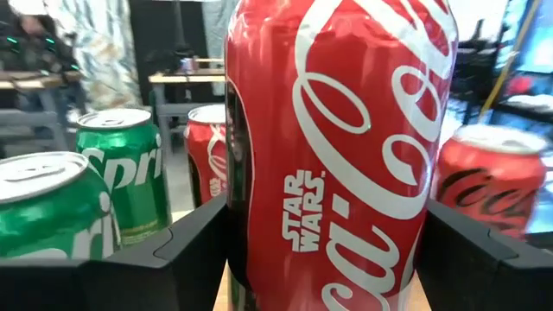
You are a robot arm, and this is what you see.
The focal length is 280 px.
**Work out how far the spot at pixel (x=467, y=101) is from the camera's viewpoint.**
Estimated at 208.4 centimeters.

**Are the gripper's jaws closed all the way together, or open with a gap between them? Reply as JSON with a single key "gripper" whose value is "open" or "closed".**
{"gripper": "open"}

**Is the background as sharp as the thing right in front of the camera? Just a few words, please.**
No, the background is blurrier

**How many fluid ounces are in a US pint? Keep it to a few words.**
16 US fluid ounces

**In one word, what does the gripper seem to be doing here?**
Grasping

